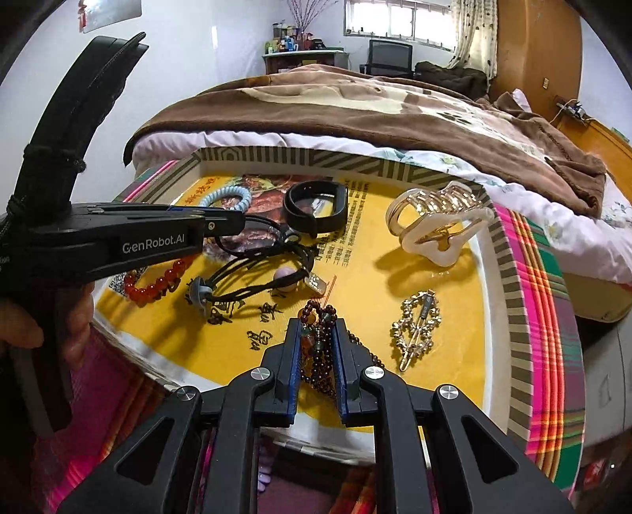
What's the 3D distance pixel [151, 99] to pixel [316, 348]? A rough figure will do. Answer in a sentence.
Going straight from pixel [151, 99] to pixel [316, 348] covers 1627 millimetres.
Checking: how far is pixel [316, 348] from my camera right now? A rough figure will do. Answer in a sentence.
Pixel [316, 348] lies at roughly 113 millimetres from the camera.
Can you measure pixel [185, 90] to pixel [172, 309]? A rough figure will do. Answer in a sentence.
The distance from pixel [185, 90] to pixel [172, 309] is 1732 millimetres.
